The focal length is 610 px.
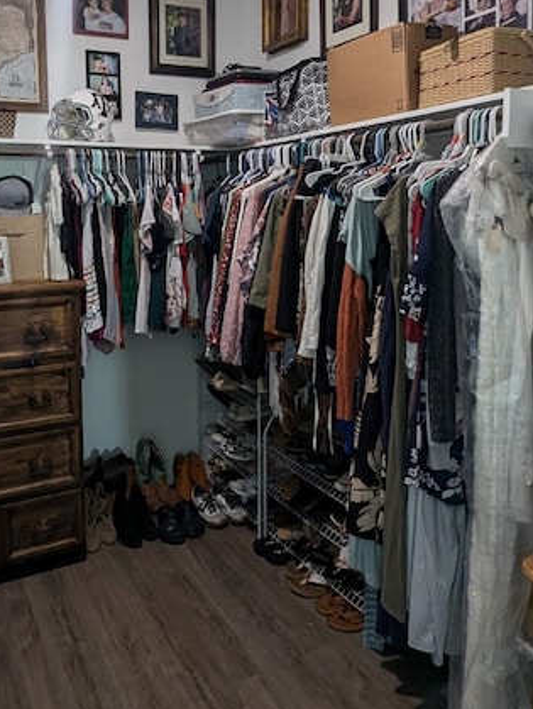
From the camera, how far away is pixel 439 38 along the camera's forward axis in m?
1.82

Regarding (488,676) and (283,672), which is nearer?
(488,676)

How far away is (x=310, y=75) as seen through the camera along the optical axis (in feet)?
7.86

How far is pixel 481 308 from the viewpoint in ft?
5.07

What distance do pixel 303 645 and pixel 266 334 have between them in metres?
1.02

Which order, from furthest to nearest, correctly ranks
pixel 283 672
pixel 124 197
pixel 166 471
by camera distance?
pixel 166 471, pixel 124 197, pixel 283 672

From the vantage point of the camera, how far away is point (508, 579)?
1650mm

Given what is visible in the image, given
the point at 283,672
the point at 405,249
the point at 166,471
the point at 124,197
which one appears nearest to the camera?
the point at 405,249

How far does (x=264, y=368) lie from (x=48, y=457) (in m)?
0.93

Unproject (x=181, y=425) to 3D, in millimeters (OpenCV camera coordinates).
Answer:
(-452, 341, 3184)

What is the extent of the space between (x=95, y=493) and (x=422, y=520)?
5.23ft

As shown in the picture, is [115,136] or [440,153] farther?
[115,136]

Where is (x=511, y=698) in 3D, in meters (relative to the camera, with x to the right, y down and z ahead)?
(0.57, 0.81, 1.73)

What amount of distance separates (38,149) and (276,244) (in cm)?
119

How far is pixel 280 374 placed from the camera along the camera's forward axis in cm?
230

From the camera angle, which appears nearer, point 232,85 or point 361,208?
point 361,208

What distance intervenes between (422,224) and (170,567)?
1.73m

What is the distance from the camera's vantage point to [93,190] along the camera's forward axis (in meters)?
2.39

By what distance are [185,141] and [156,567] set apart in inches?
75.6

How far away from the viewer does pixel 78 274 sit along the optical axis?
241 centimetres

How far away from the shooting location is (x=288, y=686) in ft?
6.67

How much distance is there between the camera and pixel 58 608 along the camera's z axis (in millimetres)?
2283

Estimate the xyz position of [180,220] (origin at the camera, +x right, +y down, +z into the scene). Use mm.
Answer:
(-383, -594, 2574)
